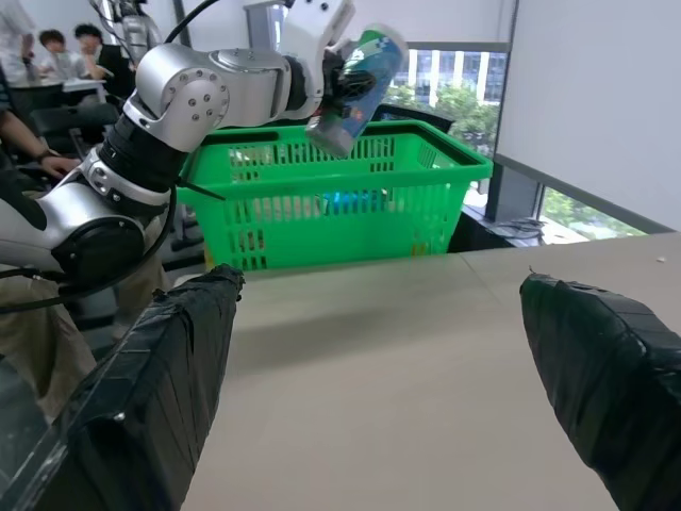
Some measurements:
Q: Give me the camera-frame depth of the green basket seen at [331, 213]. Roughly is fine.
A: approximately 54 cm
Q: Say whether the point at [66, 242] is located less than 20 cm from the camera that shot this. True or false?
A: false
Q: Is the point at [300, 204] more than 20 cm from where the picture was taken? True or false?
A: true
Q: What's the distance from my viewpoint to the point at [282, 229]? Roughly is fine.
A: approximately 54 cm
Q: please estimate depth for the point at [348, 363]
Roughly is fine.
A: approximately 39 cm
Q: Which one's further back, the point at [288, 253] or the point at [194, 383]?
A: the point at [288, 253]
